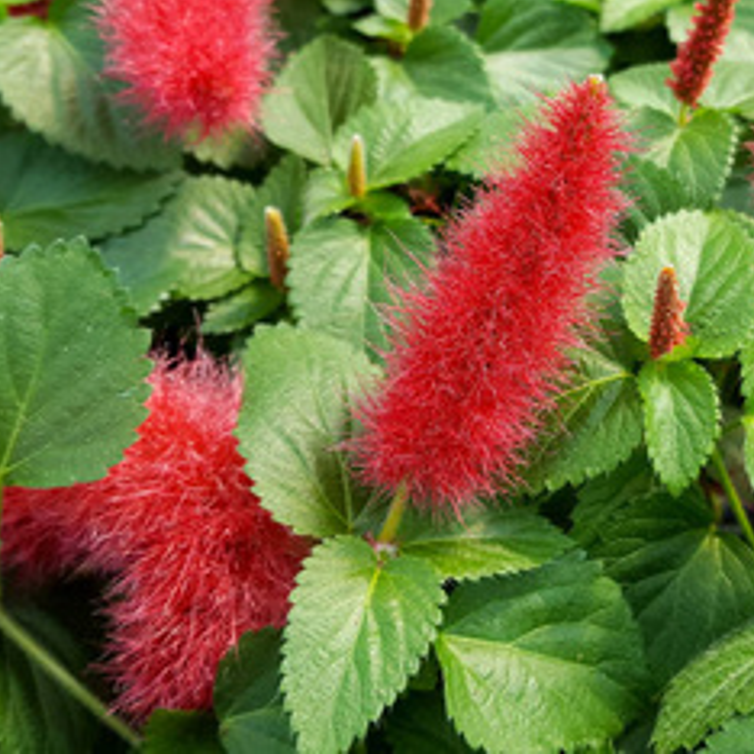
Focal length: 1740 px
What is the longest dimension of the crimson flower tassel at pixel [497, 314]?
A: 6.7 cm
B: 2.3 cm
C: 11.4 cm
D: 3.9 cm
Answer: A
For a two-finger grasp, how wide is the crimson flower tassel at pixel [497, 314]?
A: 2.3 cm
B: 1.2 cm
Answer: A
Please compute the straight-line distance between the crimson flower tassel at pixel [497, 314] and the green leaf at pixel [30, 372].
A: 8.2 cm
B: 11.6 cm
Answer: A
